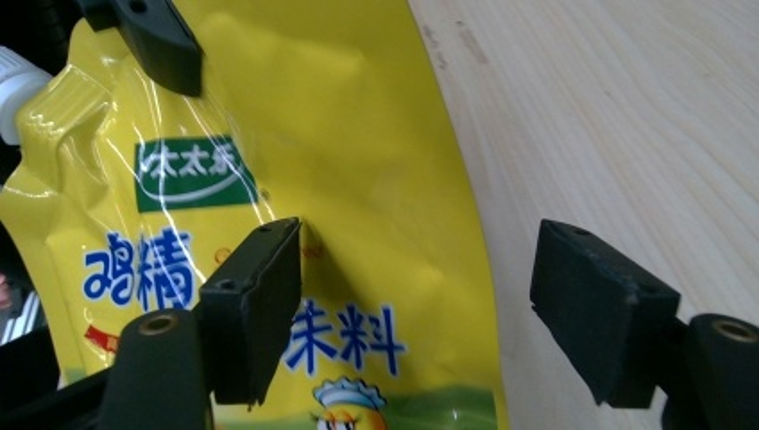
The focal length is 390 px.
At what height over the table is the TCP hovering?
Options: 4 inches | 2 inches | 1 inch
4 inches

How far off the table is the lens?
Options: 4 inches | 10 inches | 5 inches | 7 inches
7 inches

